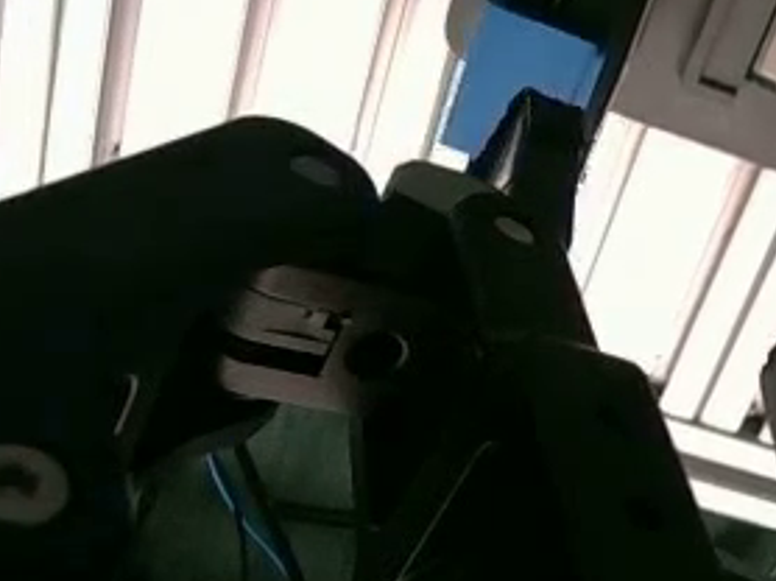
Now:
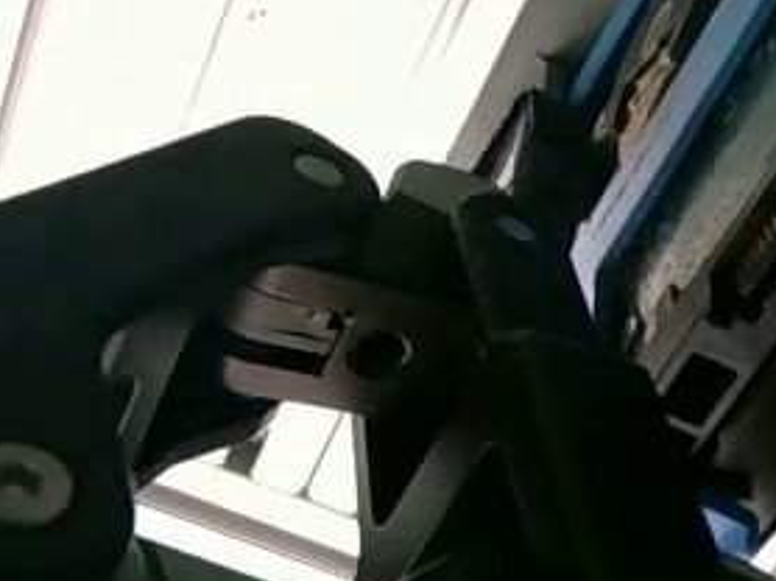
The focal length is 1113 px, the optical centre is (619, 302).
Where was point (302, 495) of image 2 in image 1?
hidden
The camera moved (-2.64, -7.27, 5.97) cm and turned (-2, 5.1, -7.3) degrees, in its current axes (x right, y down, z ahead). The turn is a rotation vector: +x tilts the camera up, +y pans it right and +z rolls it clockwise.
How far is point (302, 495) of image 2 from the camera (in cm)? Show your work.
Same point in image 1: hidden, so can't triangulate
Depth by eye ≈ 32.2 cm
